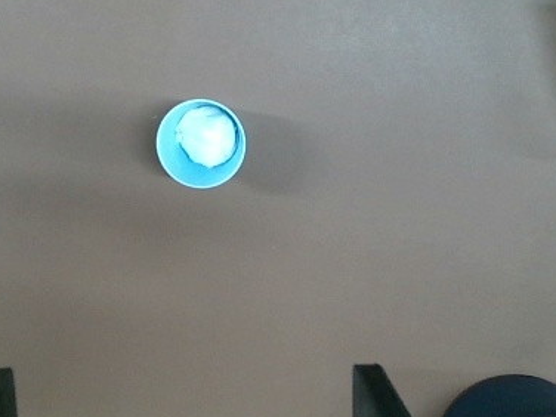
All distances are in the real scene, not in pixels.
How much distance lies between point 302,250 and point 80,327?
0.257 metres

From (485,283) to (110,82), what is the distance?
1.419 feet

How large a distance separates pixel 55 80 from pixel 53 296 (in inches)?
9.20

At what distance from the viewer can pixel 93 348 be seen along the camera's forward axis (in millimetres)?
628

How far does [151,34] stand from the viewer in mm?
545

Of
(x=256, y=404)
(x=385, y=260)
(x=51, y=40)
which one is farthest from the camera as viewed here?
(x=256, y=404)

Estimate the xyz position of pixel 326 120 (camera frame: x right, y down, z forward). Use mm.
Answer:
(46, -88, 568)

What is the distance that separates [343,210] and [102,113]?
264mm

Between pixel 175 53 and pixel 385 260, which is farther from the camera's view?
pixel 385 260

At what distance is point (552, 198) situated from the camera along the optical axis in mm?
589

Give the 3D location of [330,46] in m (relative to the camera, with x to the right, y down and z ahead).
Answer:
(0.050, -0.157, 0.550)

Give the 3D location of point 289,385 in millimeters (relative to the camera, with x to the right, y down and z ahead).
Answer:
(10, 190, 639)

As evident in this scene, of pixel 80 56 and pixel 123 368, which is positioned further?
pixel 123 368

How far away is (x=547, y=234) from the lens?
59.8 centimetres

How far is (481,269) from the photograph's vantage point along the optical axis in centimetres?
60.7

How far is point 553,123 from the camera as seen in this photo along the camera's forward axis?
22.44 inches

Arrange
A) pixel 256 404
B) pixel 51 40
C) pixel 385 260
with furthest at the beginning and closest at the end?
1. pixel 256 404
2. pixel 385 260
3. pixel 51 40

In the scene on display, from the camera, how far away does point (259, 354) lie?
0.630 metres

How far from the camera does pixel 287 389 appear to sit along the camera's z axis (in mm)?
640

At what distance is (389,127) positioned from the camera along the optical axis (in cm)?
57.0

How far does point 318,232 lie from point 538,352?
0.858 ft

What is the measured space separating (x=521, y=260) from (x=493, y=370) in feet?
0.401

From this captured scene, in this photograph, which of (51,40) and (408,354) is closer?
(51,40)
